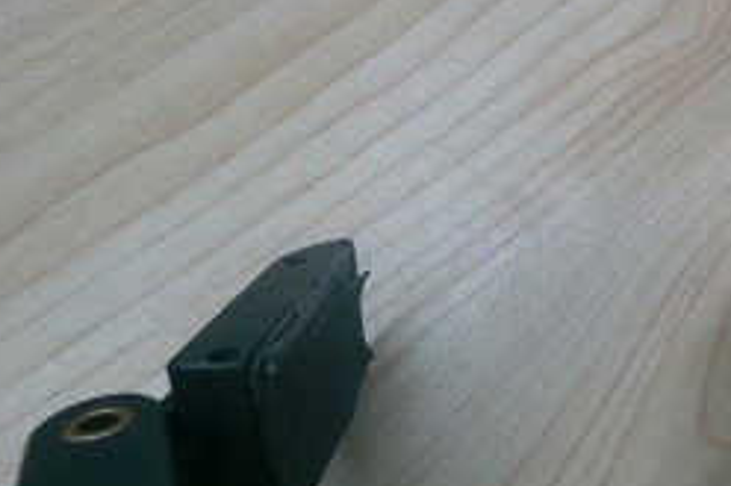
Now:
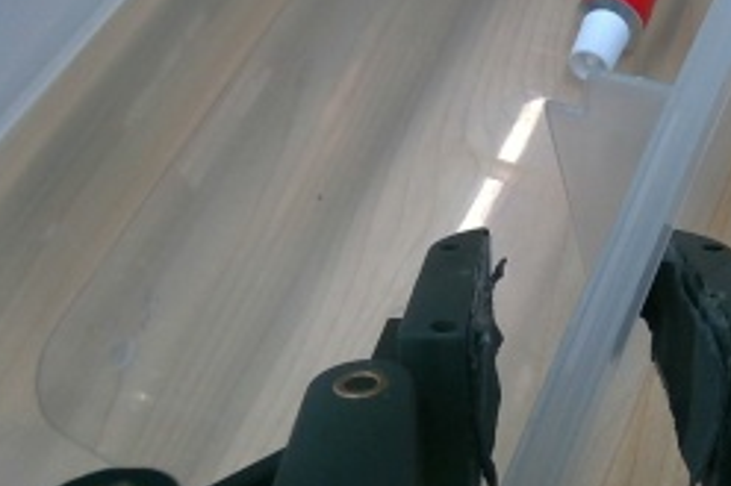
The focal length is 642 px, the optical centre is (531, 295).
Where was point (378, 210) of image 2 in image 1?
out of view
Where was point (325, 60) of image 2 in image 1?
out of view
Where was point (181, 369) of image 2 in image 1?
out of view
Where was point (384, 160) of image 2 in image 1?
out of view
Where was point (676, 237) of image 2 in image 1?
on the gripper
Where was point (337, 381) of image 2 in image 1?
on the gripper
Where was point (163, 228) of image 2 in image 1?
out of view
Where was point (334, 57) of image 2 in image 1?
out of view
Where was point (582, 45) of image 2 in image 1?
out of view
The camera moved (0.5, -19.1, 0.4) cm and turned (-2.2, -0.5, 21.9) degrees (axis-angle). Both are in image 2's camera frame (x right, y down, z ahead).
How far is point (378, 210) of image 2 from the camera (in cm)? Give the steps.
Same point in image 1: out of view, so can't triangulate
Depth by eye ≈ 19.9 cm
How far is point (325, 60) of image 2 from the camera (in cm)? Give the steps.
Same point in image 1: out of view, so can't triangulate
Depth by eye ≈ 22.7 cm
